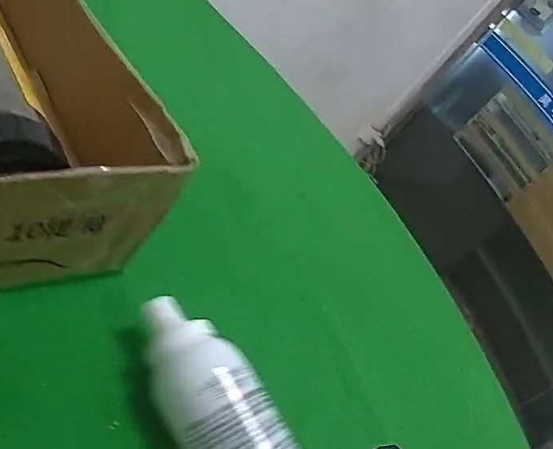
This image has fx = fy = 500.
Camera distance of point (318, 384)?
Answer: 29.2 centimeters
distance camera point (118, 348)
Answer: 21.5 centimeters
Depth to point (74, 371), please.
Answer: 19.2 centimeters
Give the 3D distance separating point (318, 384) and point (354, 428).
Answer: 3.7 centimeters
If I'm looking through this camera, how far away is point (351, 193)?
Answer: 53.0 centimeters
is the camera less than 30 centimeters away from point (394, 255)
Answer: no
